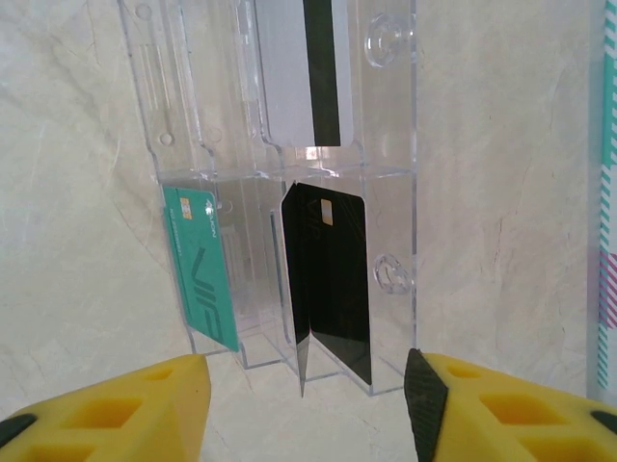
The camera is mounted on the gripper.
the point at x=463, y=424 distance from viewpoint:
63 millimeters
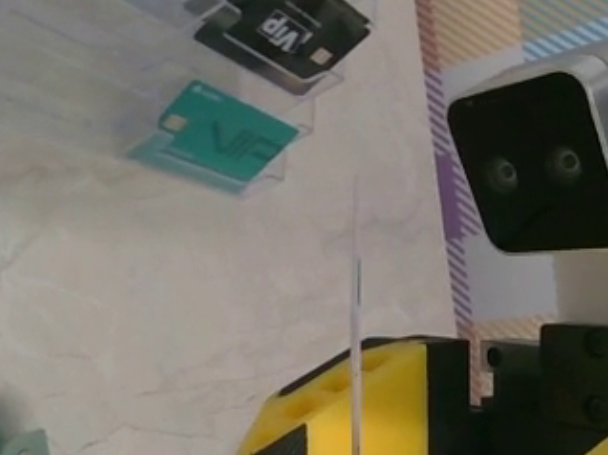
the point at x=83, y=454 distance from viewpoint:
331 millimeters
